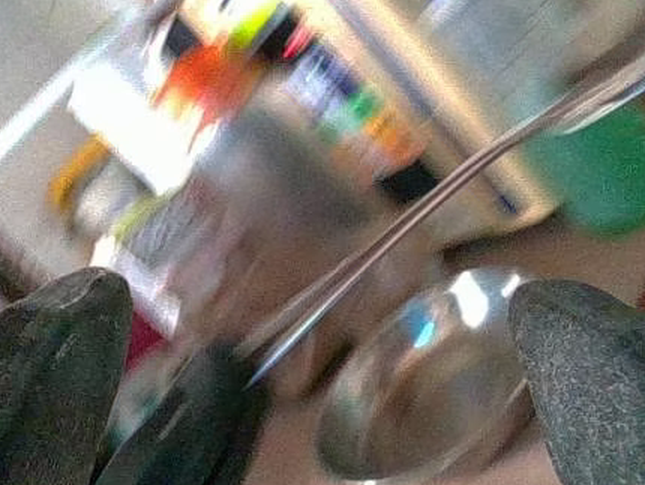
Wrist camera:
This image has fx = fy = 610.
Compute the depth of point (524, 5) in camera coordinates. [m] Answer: About 0.317 m.
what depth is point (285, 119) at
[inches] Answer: About 16.9 in.
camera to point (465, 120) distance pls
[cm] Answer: About 37.7 cm.
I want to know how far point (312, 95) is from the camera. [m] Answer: About 0.436 m.
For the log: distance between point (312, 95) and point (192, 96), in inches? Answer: About 3.4 in.
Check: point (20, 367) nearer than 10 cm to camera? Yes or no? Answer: Yes.
